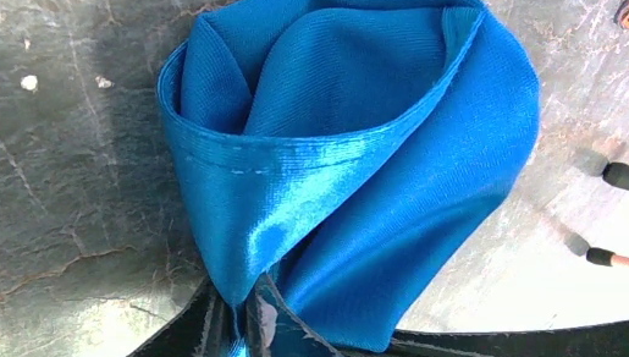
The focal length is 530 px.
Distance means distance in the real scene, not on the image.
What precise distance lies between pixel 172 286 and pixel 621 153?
46.2cm

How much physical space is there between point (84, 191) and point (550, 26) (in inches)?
8.05

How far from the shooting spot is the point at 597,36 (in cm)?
28.6

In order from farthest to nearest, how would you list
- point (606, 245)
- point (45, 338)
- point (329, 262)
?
point (606, 245), point (329, 262), point (45, 338)

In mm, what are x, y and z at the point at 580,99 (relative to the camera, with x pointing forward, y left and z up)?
(318, -146, 43)

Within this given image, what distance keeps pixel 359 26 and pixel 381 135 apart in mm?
29

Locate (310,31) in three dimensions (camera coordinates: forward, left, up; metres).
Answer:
(0.115, 0.001, 0.031)

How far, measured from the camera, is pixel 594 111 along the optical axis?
1.158 ft

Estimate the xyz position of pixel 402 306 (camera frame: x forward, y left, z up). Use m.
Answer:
(0.144, -0.023, -0.035)

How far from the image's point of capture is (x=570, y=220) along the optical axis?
48.2cm

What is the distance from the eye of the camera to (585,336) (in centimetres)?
14.8

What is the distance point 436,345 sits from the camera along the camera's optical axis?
147 millimetres

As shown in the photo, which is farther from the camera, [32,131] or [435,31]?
[435,31]

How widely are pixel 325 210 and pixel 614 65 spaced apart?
0.288 meters

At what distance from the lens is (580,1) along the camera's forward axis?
24.5 centimetres

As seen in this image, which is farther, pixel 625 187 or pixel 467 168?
pixel 625 187

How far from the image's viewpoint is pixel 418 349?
145 millimetres

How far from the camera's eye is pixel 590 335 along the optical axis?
0.148m

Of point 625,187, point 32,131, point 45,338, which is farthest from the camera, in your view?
point 625,187

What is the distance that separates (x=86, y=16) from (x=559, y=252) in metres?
0.520

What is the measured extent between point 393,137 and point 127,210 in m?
0.059

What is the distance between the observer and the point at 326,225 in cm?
13.8

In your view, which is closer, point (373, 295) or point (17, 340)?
point (17, 340)
